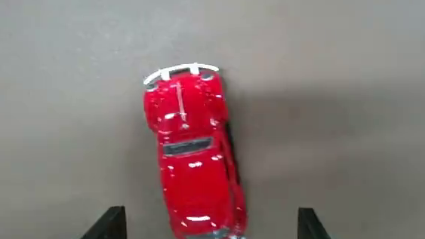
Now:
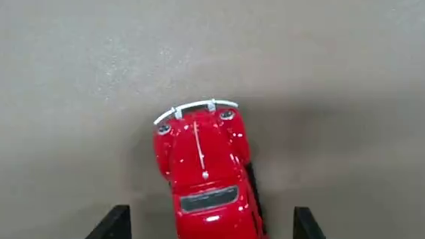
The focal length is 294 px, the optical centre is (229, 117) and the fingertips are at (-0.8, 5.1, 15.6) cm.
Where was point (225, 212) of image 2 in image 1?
[201, 158]
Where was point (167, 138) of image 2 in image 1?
[155, 94]
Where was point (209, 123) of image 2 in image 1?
[191, 83]
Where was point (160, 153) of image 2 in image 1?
[148, 108]
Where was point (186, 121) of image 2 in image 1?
[171, 81]
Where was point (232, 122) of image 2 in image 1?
[212, 83]
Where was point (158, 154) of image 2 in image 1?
[147, 109]
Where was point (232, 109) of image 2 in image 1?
[213, 72]
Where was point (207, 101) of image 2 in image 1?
[190, 64]
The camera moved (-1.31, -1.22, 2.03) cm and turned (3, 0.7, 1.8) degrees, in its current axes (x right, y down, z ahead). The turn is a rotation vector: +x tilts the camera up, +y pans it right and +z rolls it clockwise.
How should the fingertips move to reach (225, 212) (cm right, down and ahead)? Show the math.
Same point in image 1: (201, 158)
Lens distortion: small
With the camera's turn undone = (201, 158) rotated by (-3, -0.7, -1.8) degrees = (199, 175)
Shift in y = 175 − 212 = -37 px
Pixels from centre = 175 − 117 = 58 px
Depth = (focal length × move down − pixels from centre × move ahead) / shift = (294 × (-1.22) − 58 × 2.03) / (-37) = (-358.68 − 117.74) / (-37) = -476.42 / (-37) = 12.9 cm
Right of the camera = (x − centre x) × depth / focal length = (225 − 229) × 12.9 / 294 = -0.2 cm
Down from the camera = (y − centre y) × depth / focal length = (212 − 117) × 12.9 / 294 = 4.2 cm
From the fingertips = (right, down, depth) − fingertips = (-0.2, 4.2, 12.9) − (-0.8, 5.1, 15.6) = (0.6, -0.9, -2.7) cm
Would closing now pinch that exact spot? maybe
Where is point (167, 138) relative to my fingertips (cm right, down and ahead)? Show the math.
Same point in image 1: (155, 94)
Lens distortion: small
With the camera's turn undone = (155, 94) rotated by (-3, -0.7, -1.8) degrees = (151, 112)
Shift in y = 112 − 138 = -26 px
Pixels from centre = 112 − 117 = -5 px
Depth = (focal length × move down − pixels from centre × move ahead) / shift = (294 × (-1.22) − (-5) × 2.03) / (-26) = (-358.68 − (-10.15)) / (-26) = -348.53 / (-26) = 13.4 cm
Right of the camera = (x − centre x) × depth / focal length = (167 − 229) × 13.4 / 294 = -2.8 cm
Down from the camera = (y − centre y) × depth / focal length = (138 − 117) × 13.4 / 294 = 1.0 cm
From the fingertips = (right, down, depth) − fingertips = (-2.8, 1.0, 13.4) − (-0.8, 5.1, 15.6) = (-2.0, -4.1, -2.2) cm
Would closing now pinch that exact spot? no
